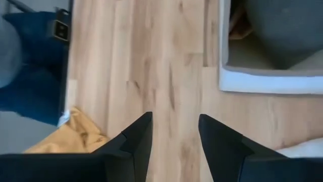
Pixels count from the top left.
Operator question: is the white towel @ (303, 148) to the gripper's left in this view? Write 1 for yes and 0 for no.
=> 0
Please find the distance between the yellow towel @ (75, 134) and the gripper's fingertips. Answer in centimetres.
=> 34.4
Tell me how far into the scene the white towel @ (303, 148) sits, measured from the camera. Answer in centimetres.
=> 27.5
